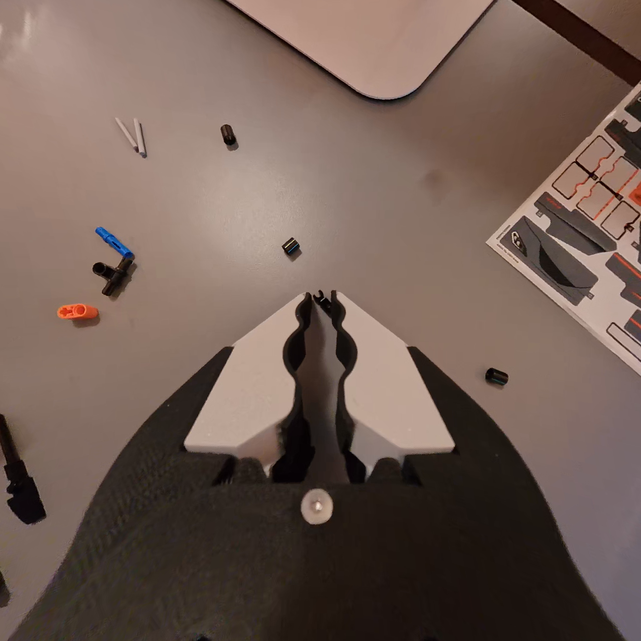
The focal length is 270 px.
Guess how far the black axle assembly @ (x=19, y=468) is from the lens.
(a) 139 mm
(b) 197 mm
a
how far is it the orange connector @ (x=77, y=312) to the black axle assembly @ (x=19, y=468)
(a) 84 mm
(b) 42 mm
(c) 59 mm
a
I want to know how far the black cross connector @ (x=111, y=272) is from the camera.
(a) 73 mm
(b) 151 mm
b
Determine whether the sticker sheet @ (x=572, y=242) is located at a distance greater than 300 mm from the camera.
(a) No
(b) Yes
a
